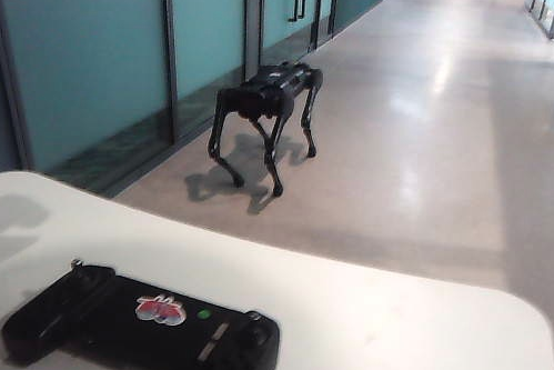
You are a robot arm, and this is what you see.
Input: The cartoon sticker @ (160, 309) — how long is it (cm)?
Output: About 4.2 centimeters.
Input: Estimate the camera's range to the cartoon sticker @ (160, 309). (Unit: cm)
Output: About 45.2 centimeters.
